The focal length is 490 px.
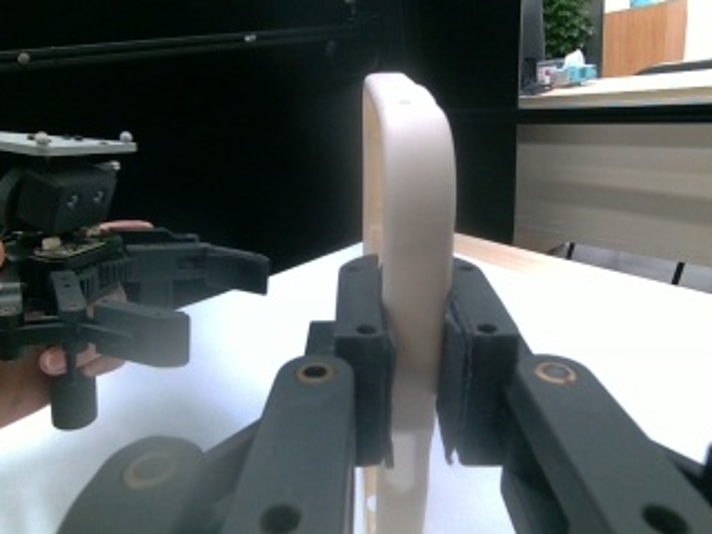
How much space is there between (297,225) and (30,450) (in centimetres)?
122.0

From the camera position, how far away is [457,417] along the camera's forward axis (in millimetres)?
78

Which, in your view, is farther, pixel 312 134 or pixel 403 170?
pixel 312 134

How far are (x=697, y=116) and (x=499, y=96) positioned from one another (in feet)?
1.66

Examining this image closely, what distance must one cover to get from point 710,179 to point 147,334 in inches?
59.03

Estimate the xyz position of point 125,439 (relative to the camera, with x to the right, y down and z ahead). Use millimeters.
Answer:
(-167, 125, 350)

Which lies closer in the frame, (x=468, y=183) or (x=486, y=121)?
(x=486, y=121)

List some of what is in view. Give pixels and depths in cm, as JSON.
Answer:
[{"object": "case", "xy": [408, 223], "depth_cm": 7.7}]

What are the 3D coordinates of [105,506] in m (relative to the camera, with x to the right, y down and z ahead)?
(-0.025, 0.023, 0.047)

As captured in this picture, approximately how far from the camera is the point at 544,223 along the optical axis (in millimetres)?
1738

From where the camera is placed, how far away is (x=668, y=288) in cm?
46.2

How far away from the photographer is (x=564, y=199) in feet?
5.38

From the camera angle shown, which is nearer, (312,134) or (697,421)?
(697,421)

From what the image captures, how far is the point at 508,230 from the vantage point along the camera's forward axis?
1.43 metres

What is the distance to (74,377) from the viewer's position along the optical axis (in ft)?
0.79

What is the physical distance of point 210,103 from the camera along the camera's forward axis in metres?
1.29

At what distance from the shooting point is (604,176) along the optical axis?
59.02 inches
